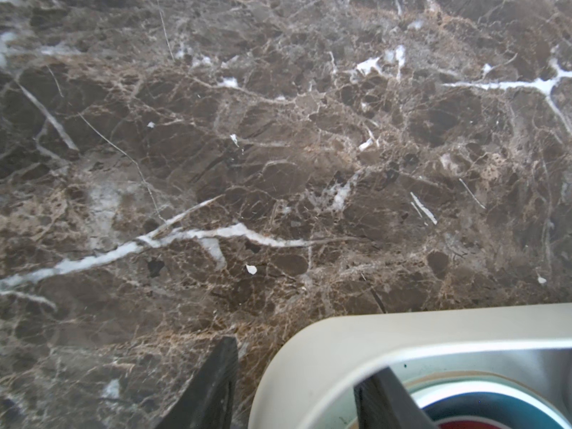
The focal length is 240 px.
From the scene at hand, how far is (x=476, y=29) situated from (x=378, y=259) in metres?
0.196

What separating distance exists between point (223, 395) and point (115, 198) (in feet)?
0.350

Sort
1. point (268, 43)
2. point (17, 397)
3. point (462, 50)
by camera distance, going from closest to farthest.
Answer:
point (17, 397) → point (268, 43) → point (462, 50)

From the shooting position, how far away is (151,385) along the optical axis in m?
0.121

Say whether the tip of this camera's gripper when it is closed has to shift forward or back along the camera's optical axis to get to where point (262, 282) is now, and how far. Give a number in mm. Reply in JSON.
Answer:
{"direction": "forward", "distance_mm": 42}

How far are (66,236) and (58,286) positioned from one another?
0.023 metres

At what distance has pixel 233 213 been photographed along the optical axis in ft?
0.455

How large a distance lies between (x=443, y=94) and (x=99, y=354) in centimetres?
26.1

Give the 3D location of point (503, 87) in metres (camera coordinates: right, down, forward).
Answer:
(0.173, -0.095, 0.186)

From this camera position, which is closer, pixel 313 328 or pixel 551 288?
pixel 313 328

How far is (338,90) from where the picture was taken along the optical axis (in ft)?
0.528

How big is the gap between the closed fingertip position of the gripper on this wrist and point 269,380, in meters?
0.043

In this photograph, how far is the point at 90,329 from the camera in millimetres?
120

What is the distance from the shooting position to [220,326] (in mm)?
130

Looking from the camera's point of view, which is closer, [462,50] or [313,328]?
[313,328]

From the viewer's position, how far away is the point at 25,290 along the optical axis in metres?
0.118

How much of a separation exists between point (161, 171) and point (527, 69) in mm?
290

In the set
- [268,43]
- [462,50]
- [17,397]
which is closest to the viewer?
[17,397]

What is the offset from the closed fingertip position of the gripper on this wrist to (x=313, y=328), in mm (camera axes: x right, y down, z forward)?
(13, 9, 41)

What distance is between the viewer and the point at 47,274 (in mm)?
121

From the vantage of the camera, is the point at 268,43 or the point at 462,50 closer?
the point at 268,43

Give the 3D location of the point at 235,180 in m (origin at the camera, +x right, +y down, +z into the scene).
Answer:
(-0.029, -0.018, 0.141)

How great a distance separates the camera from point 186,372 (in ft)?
0.407

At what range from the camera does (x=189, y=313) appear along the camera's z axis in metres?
0.128

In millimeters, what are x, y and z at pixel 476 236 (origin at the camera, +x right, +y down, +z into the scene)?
(133, 14, 164)

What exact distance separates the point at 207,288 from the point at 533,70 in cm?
29.8

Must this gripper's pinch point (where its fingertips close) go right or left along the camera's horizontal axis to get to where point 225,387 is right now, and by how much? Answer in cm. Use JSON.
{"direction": "left", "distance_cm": 2.2}
